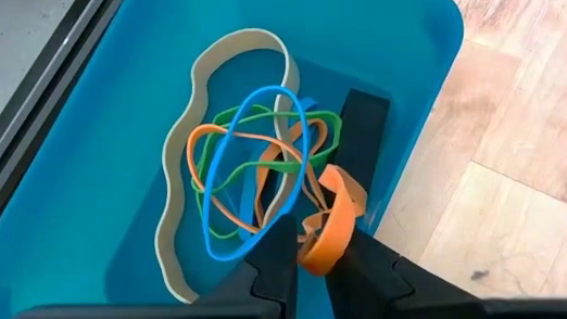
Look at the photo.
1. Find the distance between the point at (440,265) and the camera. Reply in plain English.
Depth: 15.8 cm.
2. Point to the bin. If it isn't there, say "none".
(65,181)
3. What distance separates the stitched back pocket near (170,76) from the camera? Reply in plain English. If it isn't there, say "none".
none
